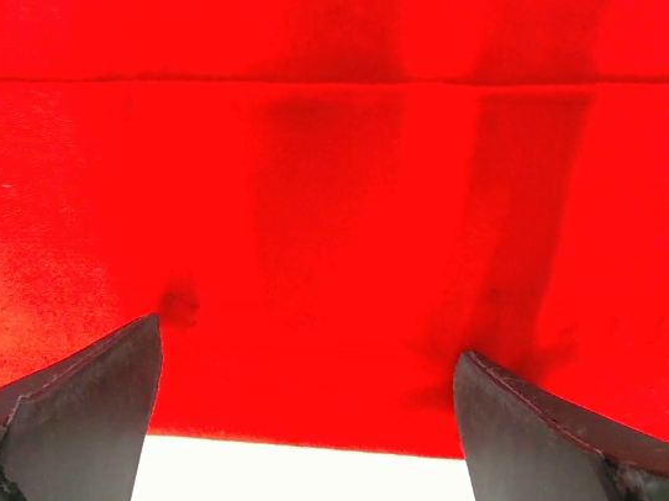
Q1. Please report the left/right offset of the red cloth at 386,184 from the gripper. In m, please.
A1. right: 0.021

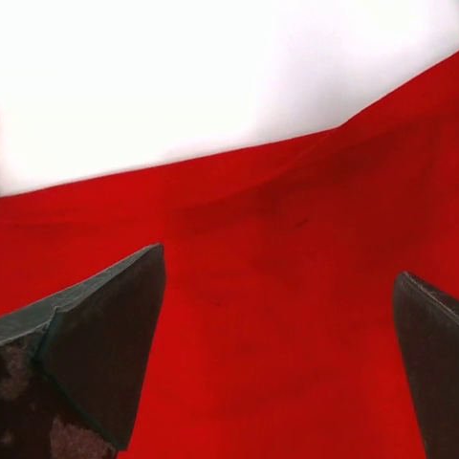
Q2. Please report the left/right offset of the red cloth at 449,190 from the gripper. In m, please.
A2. right: 0.084

